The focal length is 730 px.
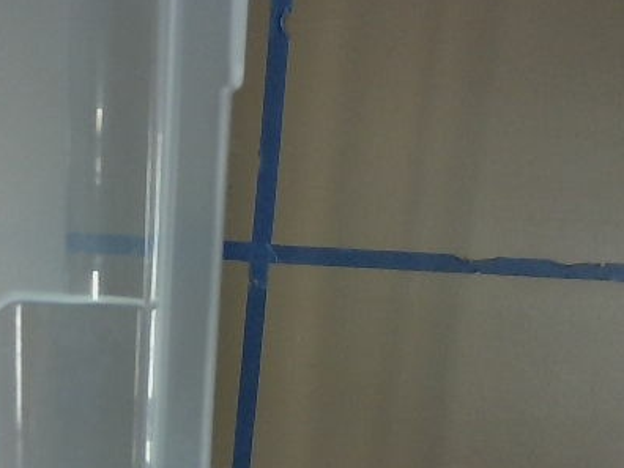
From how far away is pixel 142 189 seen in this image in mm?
353

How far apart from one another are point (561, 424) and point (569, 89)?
0.620 feet

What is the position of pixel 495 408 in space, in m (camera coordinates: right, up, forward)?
(0.102, -0.098, 0.418)

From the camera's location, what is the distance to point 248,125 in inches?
13.95

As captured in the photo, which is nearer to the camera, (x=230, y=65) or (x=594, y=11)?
(x=230, y=65)

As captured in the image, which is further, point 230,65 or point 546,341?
point 546,341

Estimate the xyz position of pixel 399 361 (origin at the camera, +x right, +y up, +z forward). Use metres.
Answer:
(0.047, -0.069, 0.401)

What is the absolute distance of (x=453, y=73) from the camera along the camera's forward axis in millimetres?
365

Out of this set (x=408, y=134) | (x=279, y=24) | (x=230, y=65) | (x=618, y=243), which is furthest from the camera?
(x=618, y=243)

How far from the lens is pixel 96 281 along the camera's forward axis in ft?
1.18

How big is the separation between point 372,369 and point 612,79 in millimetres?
193

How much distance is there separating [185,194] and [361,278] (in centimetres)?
23.3

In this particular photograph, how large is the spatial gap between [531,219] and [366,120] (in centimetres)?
10.5

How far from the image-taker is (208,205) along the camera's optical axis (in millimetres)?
161

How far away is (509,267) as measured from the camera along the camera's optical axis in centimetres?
39.7

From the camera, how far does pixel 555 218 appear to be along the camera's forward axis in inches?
15.54

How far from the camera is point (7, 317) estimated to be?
1.172ft

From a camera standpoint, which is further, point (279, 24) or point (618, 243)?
point (618, 243)

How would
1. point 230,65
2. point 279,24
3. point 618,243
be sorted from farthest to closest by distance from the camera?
point 618,243 > point 279,24 > point 230,65

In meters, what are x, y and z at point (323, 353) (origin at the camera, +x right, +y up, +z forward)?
(0.006, -0.064, 0.392)

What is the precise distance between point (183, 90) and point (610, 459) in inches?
15.17

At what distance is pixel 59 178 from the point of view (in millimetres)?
344

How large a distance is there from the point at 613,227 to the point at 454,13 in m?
0.14
